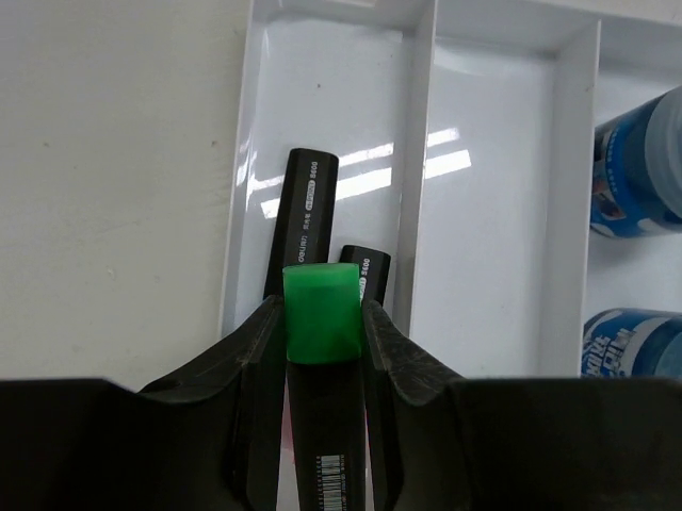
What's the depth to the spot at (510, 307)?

approximately 21.5 centimetres

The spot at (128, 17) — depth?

approximately 19.7 centimetres

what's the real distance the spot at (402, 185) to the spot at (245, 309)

approximately 9.8 centimetres

